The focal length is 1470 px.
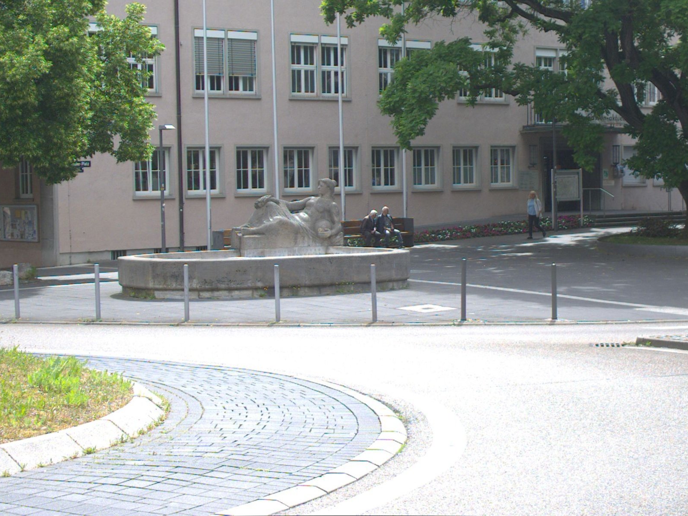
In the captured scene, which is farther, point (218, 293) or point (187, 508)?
point (218, 293)

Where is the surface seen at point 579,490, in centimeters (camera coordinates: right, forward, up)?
(142, 889, -139)

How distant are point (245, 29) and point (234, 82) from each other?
1.79m

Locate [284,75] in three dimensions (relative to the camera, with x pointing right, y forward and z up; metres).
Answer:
(-2.00, 49.24, 6.04)

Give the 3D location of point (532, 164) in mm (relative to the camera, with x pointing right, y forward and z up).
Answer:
(7213, 56366, 3544)

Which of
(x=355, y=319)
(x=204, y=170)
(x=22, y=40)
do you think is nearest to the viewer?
(x=355, y=319)

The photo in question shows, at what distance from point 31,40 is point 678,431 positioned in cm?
2316

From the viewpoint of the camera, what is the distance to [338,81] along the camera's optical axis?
1997 inches

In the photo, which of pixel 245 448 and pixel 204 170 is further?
pixel 204 170

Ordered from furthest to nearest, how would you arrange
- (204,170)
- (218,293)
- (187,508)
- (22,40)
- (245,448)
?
(204,170) → (22,40) → (218,293) → (245,448) → (187,508)

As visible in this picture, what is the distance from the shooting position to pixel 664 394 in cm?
1407

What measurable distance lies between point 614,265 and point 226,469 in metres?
27.7

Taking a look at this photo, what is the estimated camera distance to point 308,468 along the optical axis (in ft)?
31.3

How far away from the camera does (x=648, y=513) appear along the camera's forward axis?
822 centimetres

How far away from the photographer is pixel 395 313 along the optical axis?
83.6 ft

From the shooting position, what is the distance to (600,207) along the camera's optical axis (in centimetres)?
5938

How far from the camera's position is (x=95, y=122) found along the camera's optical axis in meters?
35.2

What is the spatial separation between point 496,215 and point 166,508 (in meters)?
47.7

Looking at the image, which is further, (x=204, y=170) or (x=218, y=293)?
(x=204, y=170)

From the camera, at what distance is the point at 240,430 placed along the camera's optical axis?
1134 centimetres

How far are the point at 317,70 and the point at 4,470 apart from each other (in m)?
41.9

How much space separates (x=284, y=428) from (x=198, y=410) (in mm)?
1473

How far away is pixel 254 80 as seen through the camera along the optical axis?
4868 cm
